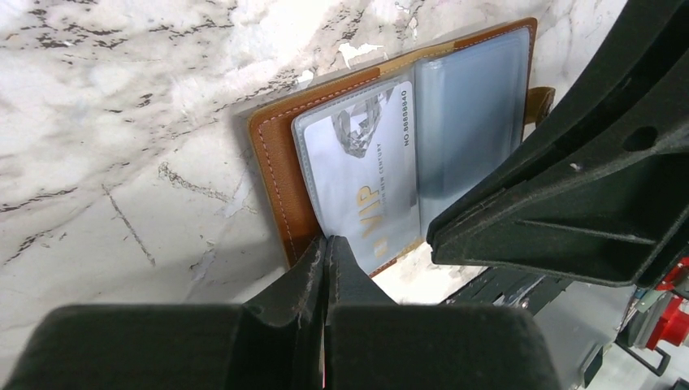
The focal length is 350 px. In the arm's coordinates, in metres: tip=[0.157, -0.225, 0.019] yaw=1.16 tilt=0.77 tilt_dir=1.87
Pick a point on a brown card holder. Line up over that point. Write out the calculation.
Brown card holder: pixel (271, 119)
Where the gripper would land: (318, 234)
Error right in the image ≈ -0.021 m
Error up in the image ≈ 0.054 m
Image right, in the arm's axes = (cos(yaw), sin(yaw)) = (cos(1.16), sin(1.16)) = (0.399, 0.917)
Image up, in the arm's axes = (-sin(yaw), cos(yaw)) = (-0.917, 0.399)
Move = error right × image right + error up × image up = -0.021 × (0.399, 0.917) + 0.054 × (-0.917, 0.399) = (-0.058, 0.002) m
Target = tip + move = (0.157, -0.225) + (-0.058, 0.002) = (0.099, -0.223) m
Length of the move = √((-0.058)² + 0.002²) = 0.058 m
Lined up already (within 0.02 m)? 0.058 ≥ 0.02, so no
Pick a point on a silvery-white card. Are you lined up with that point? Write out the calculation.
Silvery-white card: pixel (355, 133)
Where the gripper would land: (318, 234)
Error right in the image ≈ 0.012 m
Error up in the image ≈ 0.046 m
Image right, in the arm's axes = (cos(yaw), sin(yaw)) = (cos(1.16), sin(1.16)) = (0.399, 0.917)
Image up, in the arm's axes = (-sin(yaw), cos(yaw)) = (-0.917, 0.399)
Move = error right × image right + error up × image up = 0.012 × (0.399, 0.917) + 0.046 × (-0.917, 0.399) = (-0.037, 0.029) m
Target = tip + move = (0.157, -0.225) + (-0.037, 0.029) = (0.120, -0.196) m
Length of the move = √((-0.037)² + 0.029²) = 0.047 m
Lined up (within 0.02 m)? 0.047 ≥ 0.02, so no
